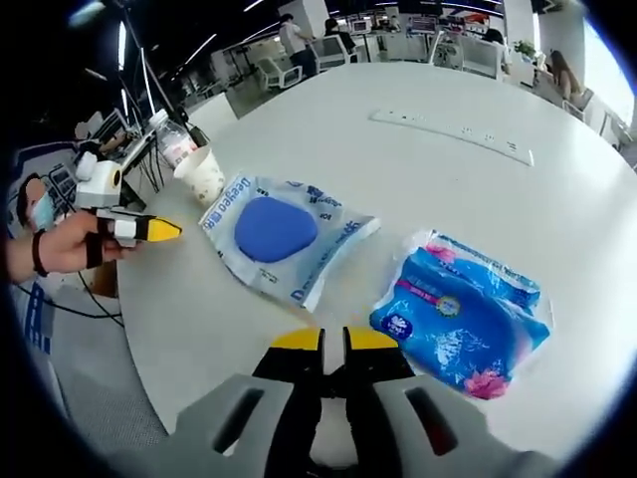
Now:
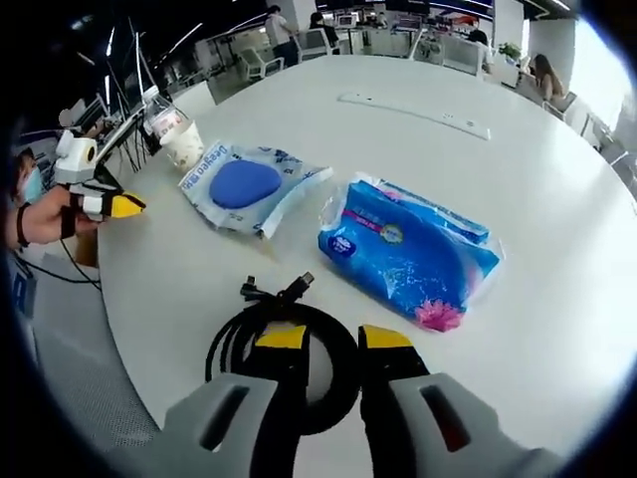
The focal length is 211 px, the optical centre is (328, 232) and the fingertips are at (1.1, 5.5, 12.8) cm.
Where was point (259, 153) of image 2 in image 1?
[288, 189]
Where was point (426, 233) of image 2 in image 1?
[484, 306]
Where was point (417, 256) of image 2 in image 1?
[471, 327]
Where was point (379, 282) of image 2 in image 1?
[434, 361]
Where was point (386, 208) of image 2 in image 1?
[446, 281]
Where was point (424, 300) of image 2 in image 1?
[473, 371]
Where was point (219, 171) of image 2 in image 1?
[243, 210]
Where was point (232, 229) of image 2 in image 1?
[266, 293]
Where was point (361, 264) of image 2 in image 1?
[417, 345]
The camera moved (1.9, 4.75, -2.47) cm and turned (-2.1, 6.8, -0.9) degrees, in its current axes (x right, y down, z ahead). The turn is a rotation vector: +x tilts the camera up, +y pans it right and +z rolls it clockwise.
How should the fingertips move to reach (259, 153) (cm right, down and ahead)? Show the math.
Match in image 1: (288, 189)
Lens distortion: too large to triangulate
Estimated depth ≈ 27.0 cm
Right of the camera ≈ -9.7 cm
Down from the camera ≈ -11.1 cm
Offset = (right, down, depth) - fingertips = (-9.7, -11.1, 27.0) - (1.1, 5.5, 12.8) = (-10.8, -16.6, 14.2) cm
Would closing now pinch that exact spot? no
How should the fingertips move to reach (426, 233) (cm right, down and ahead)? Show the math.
Match in image 1: (484, 306)
Lens distortion: too large to triangulate
Estimated depth ≈ 14.7 cm
Right of the camera ≈ 7.4 cm
Down from the camera ≈ 0.0 cm
Offset = (right, down, depth) - fingertips = (7.4, 0.0, 14.7) - (1.1, 5.5, 12.8) = (6.3, -5.5, 1.9) cm
Would closing now pinch that exact spot? no
